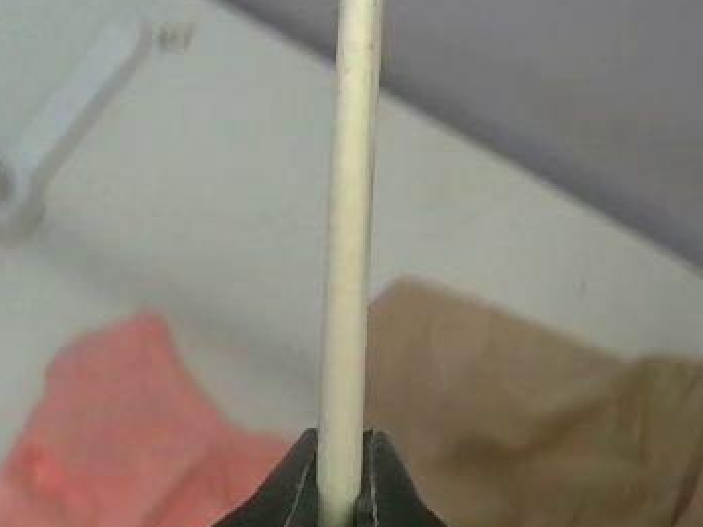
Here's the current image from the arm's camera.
Input: Which is more close to camera, the point at 519,416 or the point at 203,256? Tell me briefly.
Output: the point at 519,416
Input: Which is more close to camera, the point at 321,116 or the point at 365,402? Tell me briefly.
Output: the point at 365,402
Input: How much distance lies between the point at 203,256 and the point at 507,396, point to point? Tell me briefly.
Output: Close to 234 mm.
Input: What's the depth to the point at 582,321? Tell me briefly.
Output: The point at 582,321 sits about 569 mm away.
Input: Please compute the straight-line distance between the point at 321,116 and the point at 620,126. Tell me briefly.
Output: approx 227 mm
